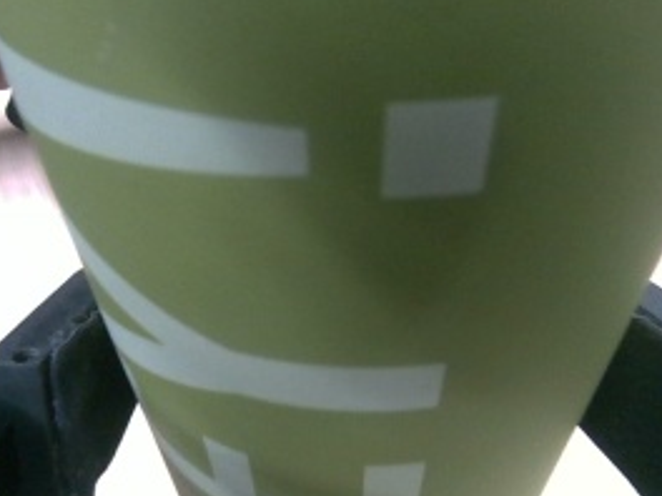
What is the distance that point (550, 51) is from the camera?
33 mm

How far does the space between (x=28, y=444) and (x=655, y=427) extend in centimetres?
8.2

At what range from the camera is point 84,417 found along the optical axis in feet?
0.236

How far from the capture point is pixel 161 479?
15.1 centimetres

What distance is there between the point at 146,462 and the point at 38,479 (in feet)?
0.314

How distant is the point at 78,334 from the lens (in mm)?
71

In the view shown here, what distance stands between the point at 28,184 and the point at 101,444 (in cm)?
22.9

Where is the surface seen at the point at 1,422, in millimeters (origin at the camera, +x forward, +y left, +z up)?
(63, 40, -21)

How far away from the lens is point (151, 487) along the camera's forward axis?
149 mm

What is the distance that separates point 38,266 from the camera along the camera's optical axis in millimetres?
218

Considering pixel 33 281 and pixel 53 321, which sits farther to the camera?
pixel 33 281

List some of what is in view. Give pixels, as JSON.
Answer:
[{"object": "bottle", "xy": [332, 256]}]

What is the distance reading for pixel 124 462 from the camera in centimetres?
15.5

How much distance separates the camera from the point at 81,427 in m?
0.072

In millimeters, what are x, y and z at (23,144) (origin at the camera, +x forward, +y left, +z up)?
(292, 171, 58)
